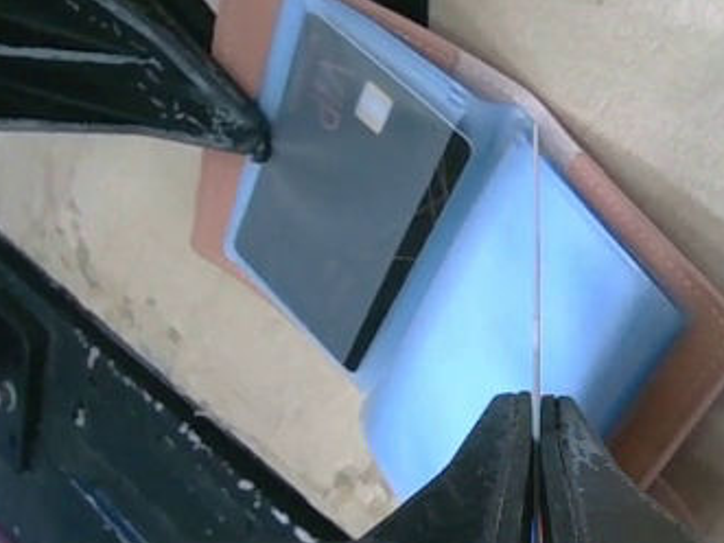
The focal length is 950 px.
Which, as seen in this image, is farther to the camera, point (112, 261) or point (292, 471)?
point (112, 261)

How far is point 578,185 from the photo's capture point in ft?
0.656

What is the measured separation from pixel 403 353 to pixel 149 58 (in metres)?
0.092

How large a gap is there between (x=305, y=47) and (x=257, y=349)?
119 mm

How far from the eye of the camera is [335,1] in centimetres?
23.1

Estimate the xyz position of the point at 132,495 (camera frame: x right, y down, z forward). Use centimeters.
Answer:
(-8.7, 8.7, 39.5)

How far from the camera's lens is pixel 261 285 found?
10.95 inches

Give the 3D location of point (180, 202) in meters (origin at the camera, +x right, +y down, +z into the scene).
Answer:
(-0.062, -0.024, 0.351)

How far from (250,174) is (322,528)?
114 millimetres

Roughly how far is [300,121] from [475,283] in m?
0.064

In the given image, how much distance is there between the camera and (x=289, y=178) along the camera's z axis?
9.97 inches

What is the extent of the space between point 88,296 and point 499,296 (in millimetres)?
249

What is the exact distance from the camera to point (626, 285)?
0.187 m

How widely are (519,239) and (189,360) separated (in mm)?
184

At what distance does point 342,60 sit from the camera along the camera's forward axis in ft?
0.757

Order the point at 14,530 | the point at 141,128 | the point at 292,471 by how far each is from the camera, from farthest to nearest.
1. the point at 14,530
2. the point at 292,471
3. the point at 141,128

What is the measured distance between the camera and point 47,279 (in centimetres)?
45.4

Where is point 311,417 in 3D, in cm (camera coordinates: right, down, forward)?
(-1.4, 4.5, 30.3)

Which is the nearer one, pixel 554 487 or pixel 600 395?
pixel 554 487

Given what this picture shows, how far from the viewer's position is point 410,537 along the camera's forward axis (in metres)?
0.087

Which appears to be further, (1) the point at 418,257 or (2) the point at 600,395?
(1) the point at 418,257

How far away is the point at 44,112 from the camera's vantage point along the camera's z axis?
0.813 ft

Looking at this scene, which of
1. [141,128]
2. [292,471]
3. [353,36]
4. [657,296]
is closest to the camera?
[657,296]
